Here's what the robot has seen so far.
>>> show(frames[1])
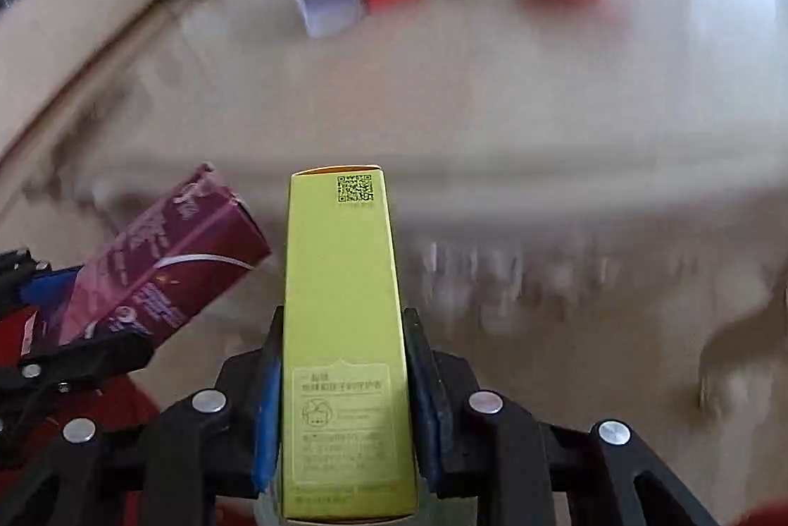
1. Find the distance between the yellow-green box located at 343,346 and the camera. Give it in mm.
91
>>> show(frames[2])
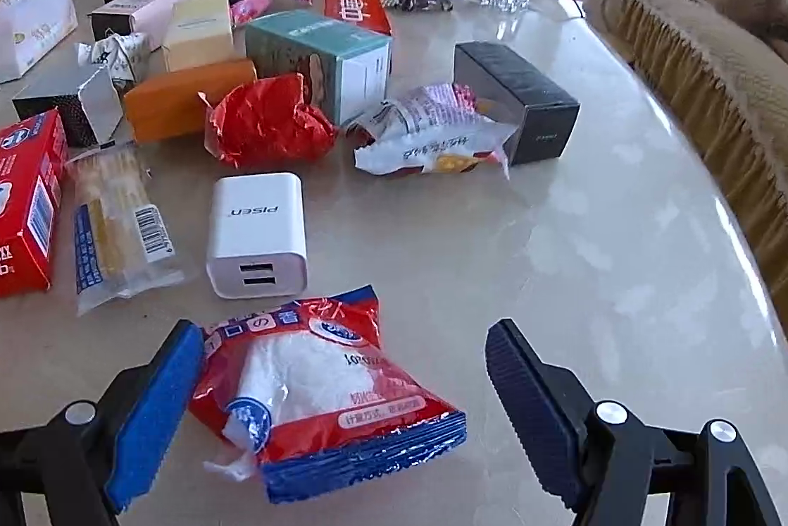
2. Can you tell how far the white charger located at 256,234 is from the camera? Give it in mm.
150
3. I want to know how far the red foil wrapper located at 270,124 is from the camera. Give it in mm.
180
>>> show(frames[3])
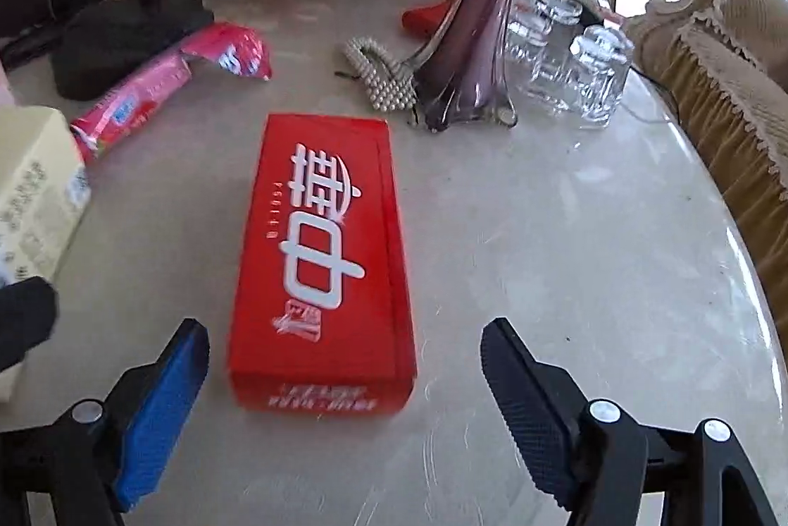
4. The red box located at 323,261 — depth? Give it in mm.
114
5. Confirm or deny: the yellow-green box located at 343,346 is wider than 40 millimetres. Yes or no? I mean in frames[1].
No
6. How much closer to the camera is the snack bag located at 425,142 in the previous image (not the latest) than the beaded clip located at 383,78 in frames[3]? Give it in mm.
59
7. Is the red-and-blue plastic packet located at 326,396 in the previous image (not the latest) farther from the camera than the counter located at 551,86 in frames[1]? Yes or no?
No
